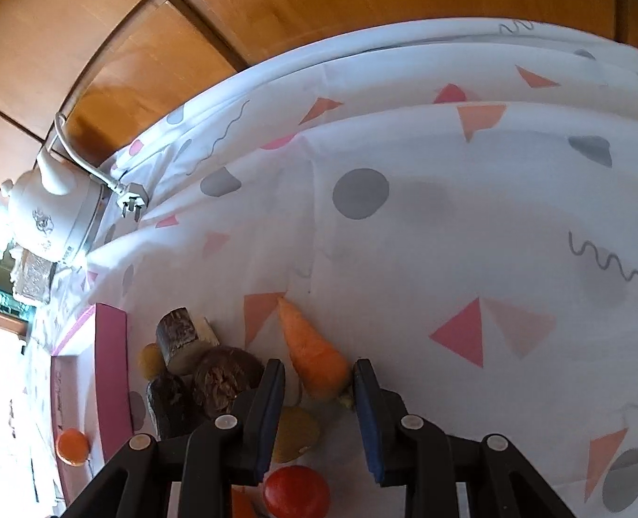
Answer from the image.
Operator: Could you work out the distance between the point at (506, 76) and the point at (184, 425)? [centimetres] Reply in plain English.
Robot: The Euclidean distance from the point at (506, 76) to the point at (184, 425) measures 29.4 centimeters.
Operator: Could you work out the distance between the point at (240, 423) and the point at (435, 153)? [centimetres] Reply in plain English.
Robot: The Euclidean distance from the point at (240, 423) to the point at (435, 153) measures 14.5 centimeters.
Operator: Could you work out the distance between the point at (102, 166) and the point at (397, 91)? [centimetres] Reply in plain English.
Robot: The Euclidean distance from the point at (102, 166) to the point at (397, 91) measures 45.0 centimeters.
Operator: At what distance from the camera does the point at (102, 166) appear? [centimetres] Reply in plain English.
Robot: The camera depth at the point at (102, 166) is 36.0 centimeters.
Operator: Which has the larger depth value, the point at (184, 425) or the point at (240, 423)? Reply in plain English.
Robot: Between the point at (240, 423) and the point at (184, 425), the one that lies farther from the camera is the point at (184, 425).
Operator: I want to know how far the point at (397, 91) is from the camera. [centimetres] Reply in plain English.
Robot: From the viewpoint of this photo, the point at (397, 91) is 17.1 centimeters away.
